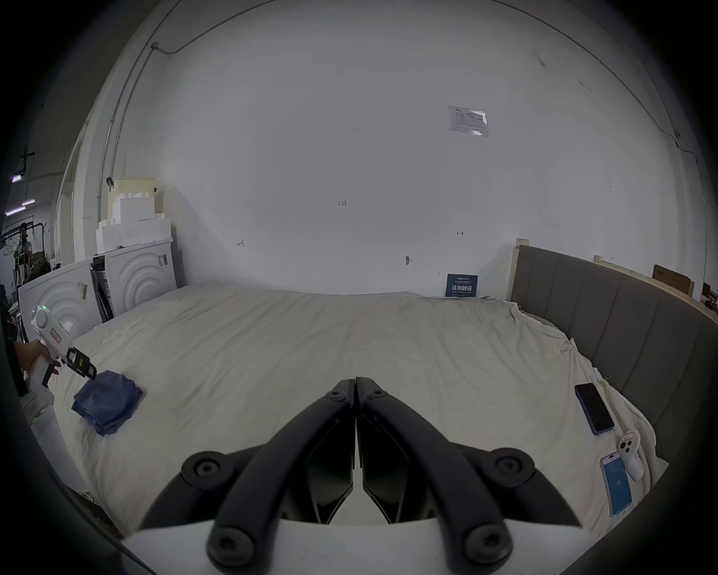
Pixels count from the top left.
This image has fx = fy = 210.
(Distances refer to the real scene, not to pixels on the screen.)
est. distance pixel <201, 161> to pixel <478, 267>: 1.887 meters
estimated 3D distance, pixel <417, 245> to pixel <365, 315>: 0.474 meters
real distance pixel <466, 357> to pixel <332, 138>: 1.138 meters
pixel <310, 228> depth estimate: 1.081 meters
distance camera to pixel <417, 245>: 1.040 meters
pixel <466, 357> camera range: 0.524 meters
